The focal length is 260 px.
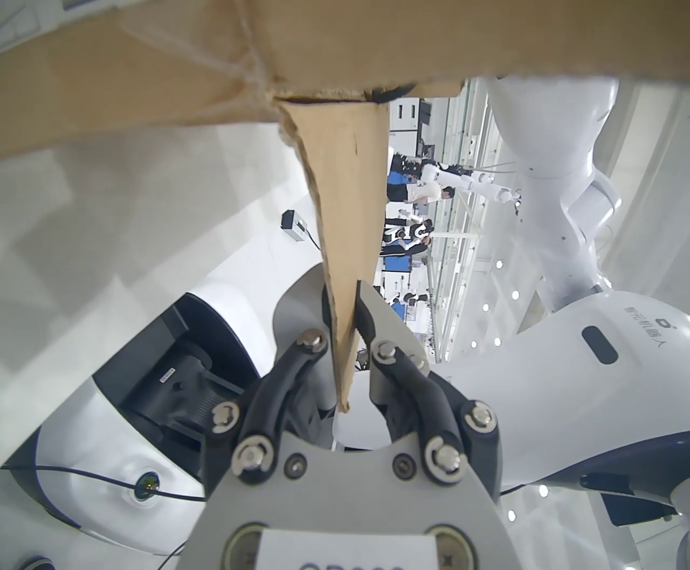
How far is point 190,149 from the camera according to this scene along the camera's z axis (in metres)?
0.220

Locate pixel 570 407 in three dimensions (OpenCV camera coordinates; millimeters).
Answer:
(292, 165, 327)

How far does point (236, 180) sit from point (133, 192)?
0.127 metres

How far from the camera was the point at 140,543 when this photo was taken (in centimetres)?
44.0

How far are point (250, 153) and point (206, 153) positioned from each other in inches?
3.10

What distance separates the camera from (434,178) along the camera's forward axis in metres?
2.065

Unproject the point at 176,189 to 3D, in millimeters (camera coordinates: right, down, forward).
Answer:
(-148, -80, 211)

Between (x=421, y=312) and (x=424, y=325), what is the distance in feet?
1.297

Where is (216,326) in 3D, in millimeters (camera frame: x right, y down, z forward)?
(-366, 113, 686)

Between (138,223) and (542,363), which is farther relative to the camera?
(542,363)

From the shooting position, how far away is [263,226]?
1.152 ft

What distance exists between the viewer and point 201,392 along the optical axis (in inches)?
27.16

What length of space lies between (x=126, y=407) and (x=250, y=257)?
38.12 inches

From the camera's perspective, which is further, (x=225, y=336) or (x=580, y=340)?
(x=225, y=336)

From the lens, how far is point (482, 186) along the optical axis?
1970 mm

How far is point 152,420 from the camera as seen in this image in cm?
56.6

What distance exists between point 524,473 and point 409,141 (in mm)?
3084

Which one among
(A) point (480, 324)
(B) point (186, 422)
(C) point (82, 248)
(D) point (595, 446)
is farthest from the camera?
(A) point (480, 324)

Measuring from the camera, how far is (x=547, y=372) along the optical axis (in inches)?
14.75

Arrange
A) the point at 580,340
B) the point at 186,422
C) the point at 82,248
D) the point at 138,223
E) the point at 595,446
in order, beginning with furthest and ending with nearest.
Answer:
the point at 186,422
the point at 580,340
the point at 595,446
the point at 138,223
the point at 82,248

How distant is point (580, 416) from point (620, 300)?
188 mm

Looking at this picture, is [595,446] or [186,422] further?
[186,422]

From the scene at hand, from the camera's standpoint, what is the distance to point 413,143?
2789 mm
